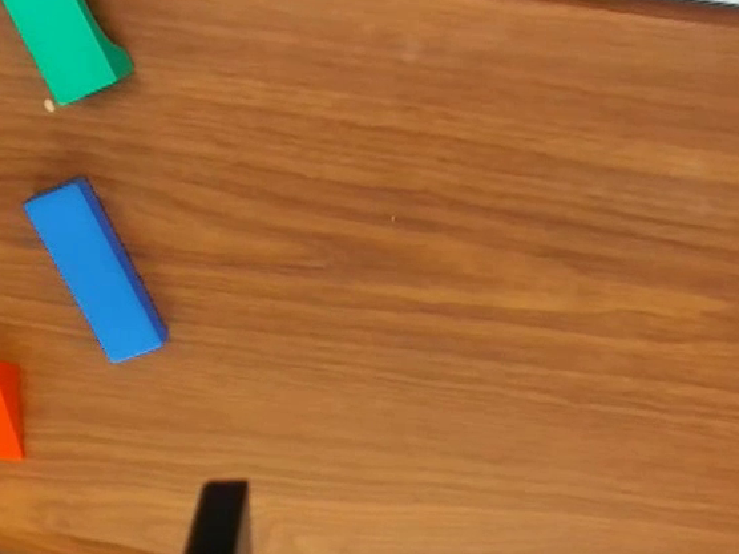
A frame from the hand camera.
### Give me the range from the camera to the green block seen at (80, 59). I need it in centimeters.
40.9 cm

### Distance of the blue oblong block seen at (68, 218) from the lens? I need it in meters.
0.462 m

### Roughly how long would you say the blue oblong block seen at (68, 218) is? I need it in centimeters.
8.9 cm

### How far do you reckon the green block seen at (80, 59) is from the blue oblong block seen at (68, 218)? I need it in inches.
3.2 in

